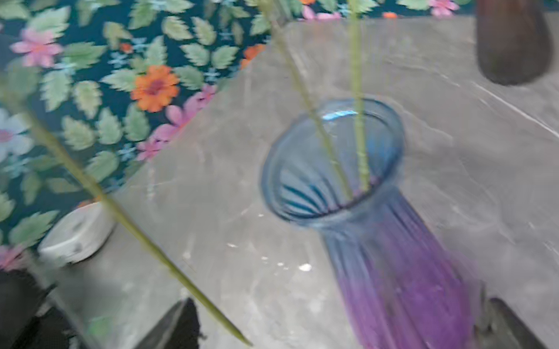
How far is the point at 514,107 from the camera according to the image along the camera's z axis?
48.2cm

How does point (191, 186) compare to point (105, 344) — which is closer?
point (105, 344)

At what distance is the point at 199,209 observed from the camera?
66.7 centimetres

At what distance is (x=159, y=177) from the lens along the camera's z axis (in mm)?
784

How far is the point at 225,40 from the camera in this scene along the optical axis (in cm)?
99.1

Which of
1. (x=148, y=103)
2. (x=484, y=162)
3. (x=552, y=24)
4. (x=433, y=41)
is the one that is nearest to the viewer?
(x=484, y=162)

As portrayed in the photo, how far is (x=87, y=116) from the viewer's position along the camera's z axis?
0.838 meters

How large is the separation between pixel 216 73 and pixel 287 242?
1.925ft

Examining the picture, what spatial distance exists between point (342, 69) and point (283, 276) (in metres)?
0.398

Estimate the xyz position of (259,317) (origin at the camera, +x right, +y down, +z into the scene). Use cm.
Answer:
(-1.7, 14.4, 48.5)

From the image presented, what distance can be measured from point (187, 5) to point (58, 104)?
326 mm

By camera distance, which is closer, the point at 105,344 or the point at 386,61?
the point at 105,344

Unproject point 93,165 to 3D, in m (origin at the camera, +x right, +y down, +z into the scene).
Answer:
(-0.368, -0.027, 0.870)

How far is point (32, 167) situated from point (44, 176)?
0.086ft

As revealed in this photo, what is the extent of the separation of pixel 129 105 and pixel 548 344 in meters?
0.819

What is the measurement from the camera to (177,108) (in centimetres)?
95.0

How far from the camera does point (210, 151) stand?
76.4 cm

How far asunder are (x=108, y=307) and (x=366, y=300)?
0.435 metres

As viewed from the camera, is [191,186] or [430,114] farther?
[191,186]

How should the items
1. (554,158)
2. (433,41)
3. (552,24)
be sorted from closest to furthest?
1. (554,158)
2. (552,24)
3. (433,41)

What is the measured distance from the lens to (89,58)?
809 mm

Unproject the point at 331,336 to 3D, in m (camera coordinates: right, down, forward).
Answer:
(0.056, 0.147, 0.427)

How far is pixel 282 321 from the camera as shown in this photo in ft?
1.533
